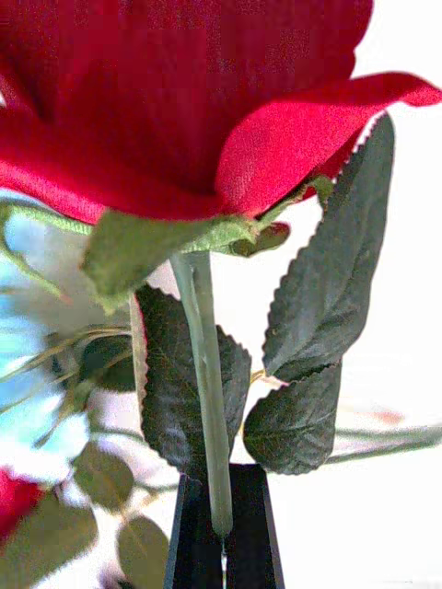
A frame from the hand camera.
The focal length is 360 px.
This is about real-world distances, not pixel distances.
Q: Let me check the distance from point (319, 528) to point (413, 440).
A: 4.2 in
Q: Measure the straight-line distance from point (166, 490) to point (91, 519).
A: 2.1 in
Q: Can you measure point (354, 352) to point (37, 222)?
A: 7.6 in
Q: Point (37, 222) is how far from the camera?
A: 7.7 in
Q: Do you think point (413, 440) or point (118, 568) is closer to the camera?
A: point (413, 440)
